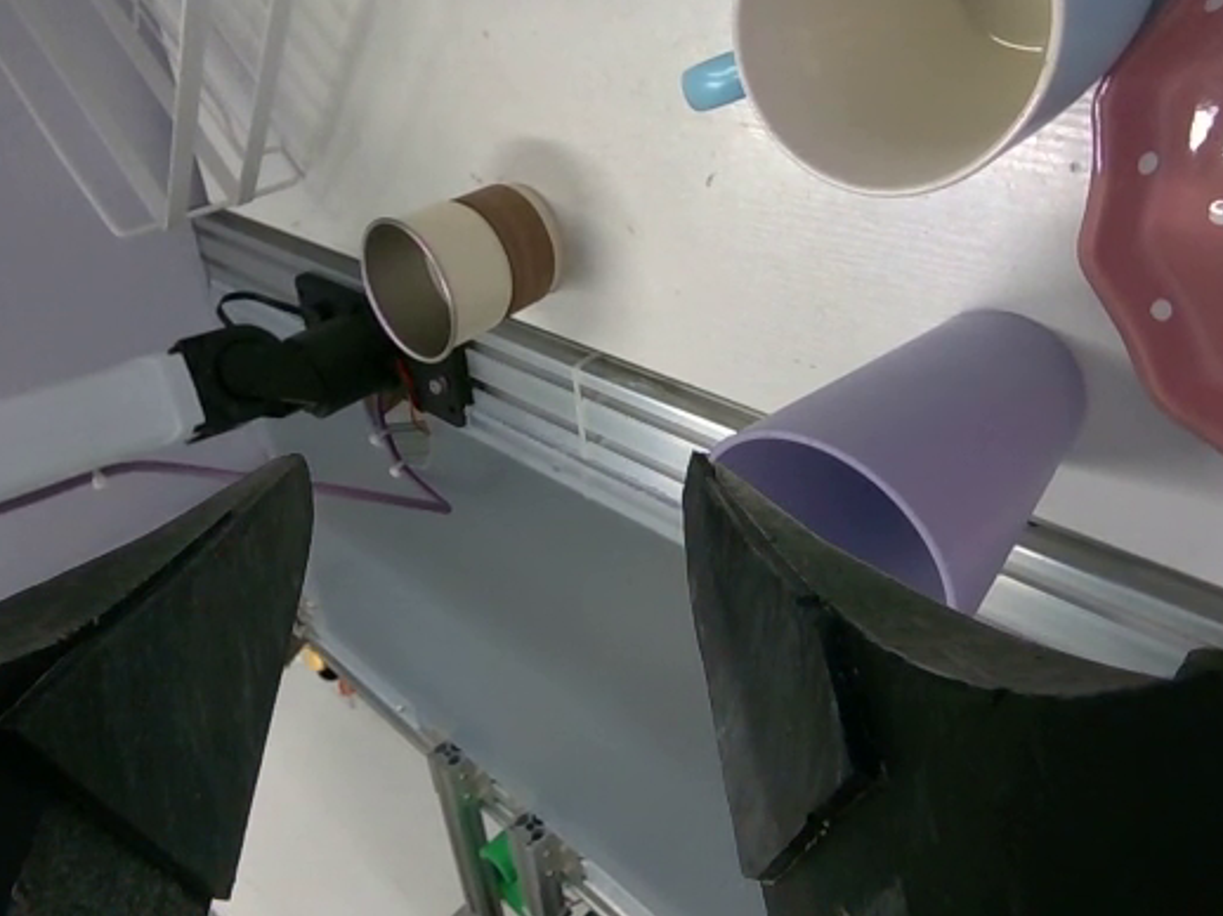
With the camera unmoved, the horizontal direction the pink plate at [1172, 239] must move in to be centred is left.
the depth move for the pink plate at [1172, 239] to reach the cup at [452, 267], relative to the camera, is farther
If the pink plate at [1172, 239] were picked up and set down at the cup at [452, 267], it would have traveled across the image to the left.
